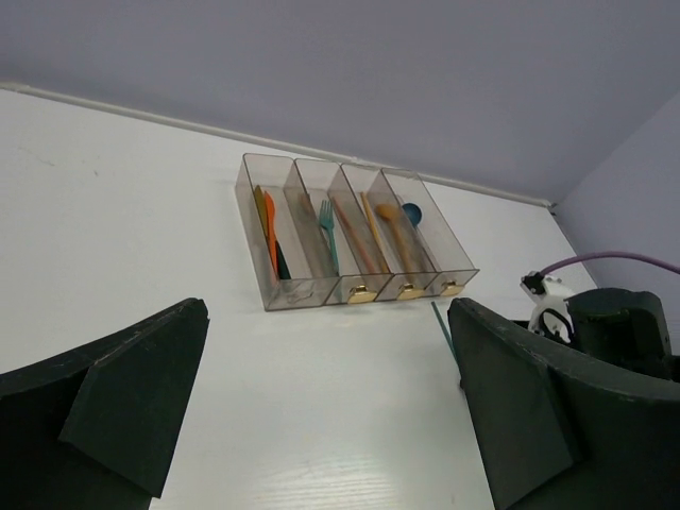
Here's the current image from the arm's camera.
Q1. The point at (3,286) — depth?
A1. 40 centimeters

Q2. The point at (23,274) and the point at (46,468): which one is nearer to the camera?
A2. The point at (46,468)

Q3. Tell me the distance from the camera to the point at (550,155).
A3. 90 centimeters

